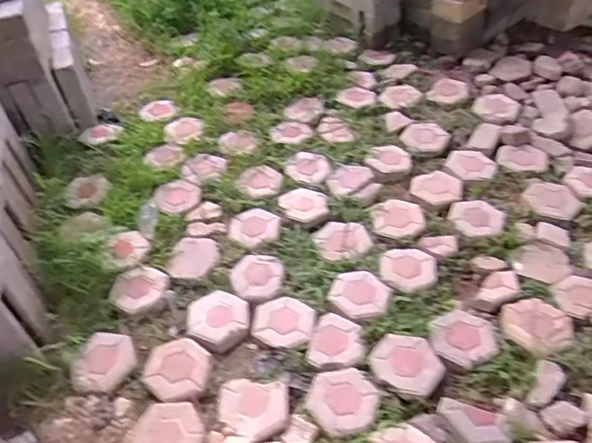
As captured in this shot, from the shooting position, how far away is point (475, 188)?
216.5 cm

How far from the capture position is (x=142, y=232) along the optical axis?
6.511ft

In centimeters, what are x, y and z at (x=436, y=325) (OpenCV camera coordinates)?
(45.9, 33.9, 165.5)

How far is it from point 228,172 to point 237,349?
0.826 metres

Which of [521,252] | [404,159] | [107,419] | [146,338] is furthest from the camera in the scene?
[404,159]

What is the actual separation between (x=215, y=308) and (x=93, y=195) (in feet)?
2.624

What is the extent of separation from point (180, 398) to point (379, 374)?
0.604m

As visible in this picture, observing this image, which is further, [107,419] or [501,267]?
[501,267]

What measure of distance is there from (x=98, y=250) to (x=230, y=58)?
53.61 inches

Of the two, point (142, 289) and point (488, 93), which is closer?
point (142, 289)

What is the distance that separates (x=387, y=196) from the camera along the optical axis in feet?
6.971

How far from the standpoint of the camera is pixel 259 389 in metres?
1.517

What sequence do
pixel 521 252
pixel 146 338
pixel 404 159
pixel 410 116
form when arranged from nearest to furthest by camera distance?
pixel 146 338
pixel 521 252
pixel 404 159
pixel 410 116

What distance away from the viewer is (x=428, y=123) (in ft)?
8.163

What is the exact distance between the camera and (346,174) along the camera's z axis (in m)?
2.217

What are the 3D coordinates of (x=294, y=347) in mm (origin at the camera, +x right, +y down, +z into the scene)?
(-6, 411, 1647)

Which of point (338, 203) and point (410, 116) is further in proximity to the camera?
point (410, 116)

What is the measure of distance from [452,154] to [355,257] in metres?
0.794

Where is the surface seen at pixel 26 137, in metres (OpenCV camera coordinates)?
(-1.139, -0.355, 2.120)

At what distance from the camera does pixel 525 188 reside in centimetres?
218.0

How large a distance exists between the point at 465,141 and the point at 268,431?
1.623 meters

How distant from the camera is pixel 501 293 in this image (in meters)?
1.756

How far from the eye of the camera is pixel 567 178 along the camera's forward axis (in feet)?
7.283
